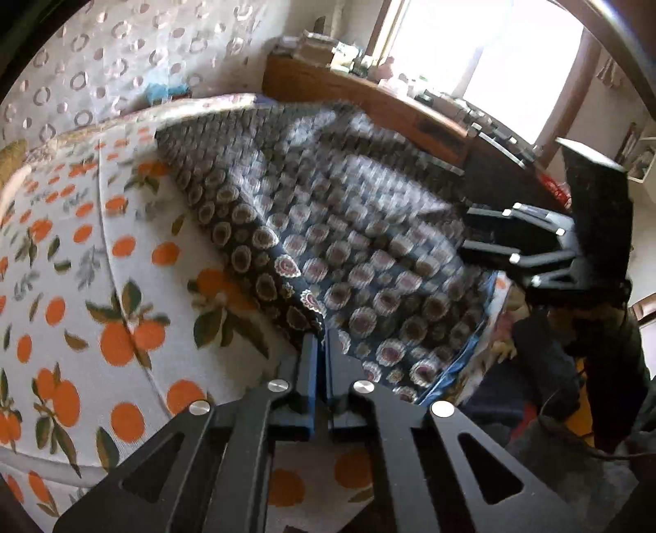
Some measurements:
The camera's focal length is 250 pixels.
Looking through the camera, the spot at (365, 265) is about 6.8 inches away.
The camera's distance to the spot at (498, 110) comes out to 42.7 inches.
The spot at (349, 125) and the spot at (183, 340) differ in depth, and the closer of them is the spot at (183, 340).
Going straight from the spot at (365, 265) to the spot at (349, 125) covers 9.1 inches.
